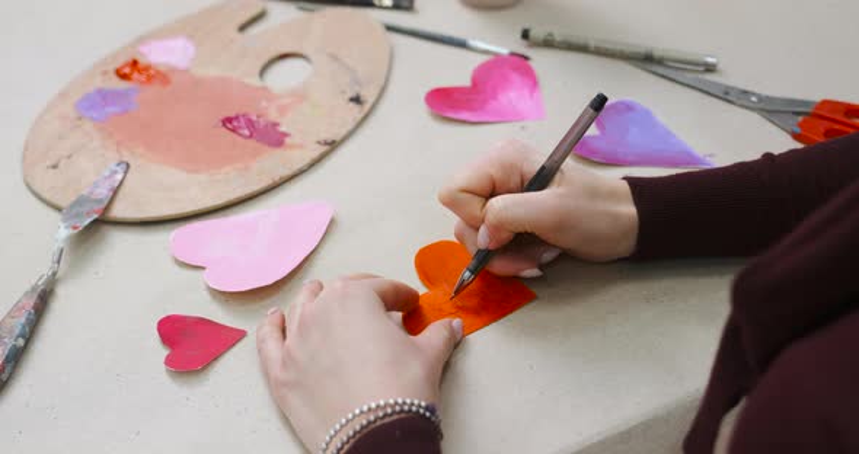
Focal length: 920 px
Q1. What gripper opening do I need for the orange paper heart at column 466, row 303 (inches)? Answer in a sentence.
A1. The orange paper heart at column 466, row 303 is approximately 2.5 in in width.

Q2. How much distance separates the camera from the orange paper heart at column 466, row 303 (inches)? Answer in a sentence.
A2. Relative to the camera, the orange paper heart at column 466, row 303 sits at a depth of 20.3 in.

